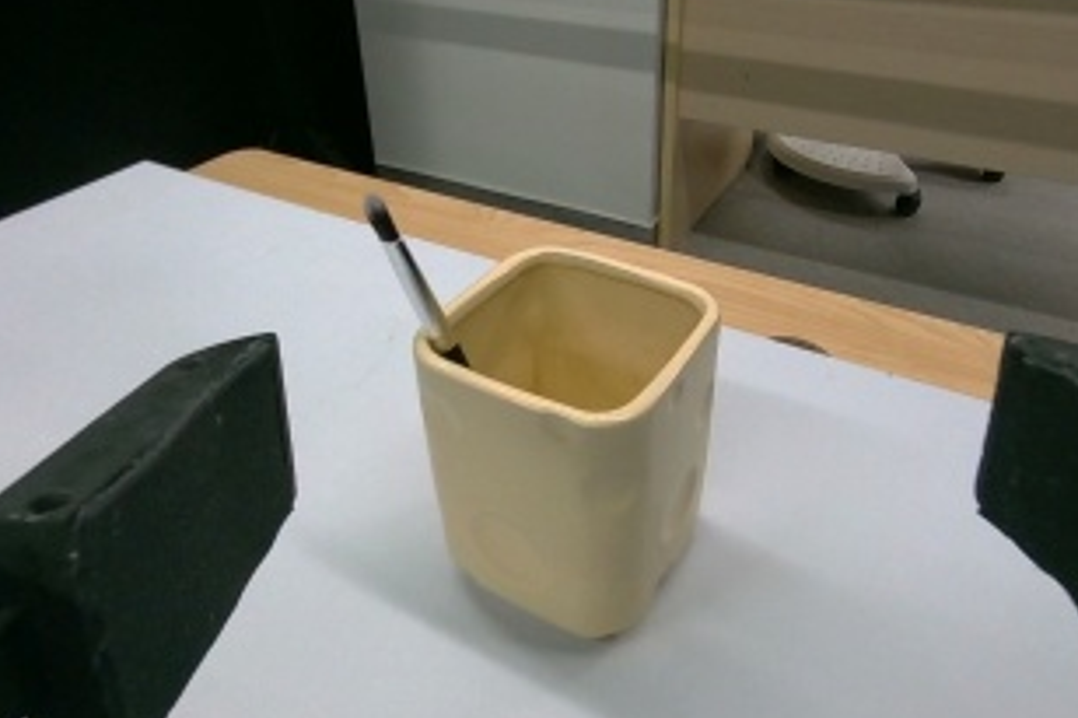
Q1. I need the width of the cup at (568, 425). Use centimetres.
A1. 9.6 cm.

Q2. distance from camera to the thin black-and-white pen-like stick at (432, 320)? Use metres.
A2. 0.237 m.

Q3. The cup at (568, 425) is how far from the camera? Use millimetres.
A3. 207 mm.

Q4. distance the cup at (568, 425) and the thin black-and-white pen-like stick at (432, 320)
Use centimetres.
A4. 5.9 cm.

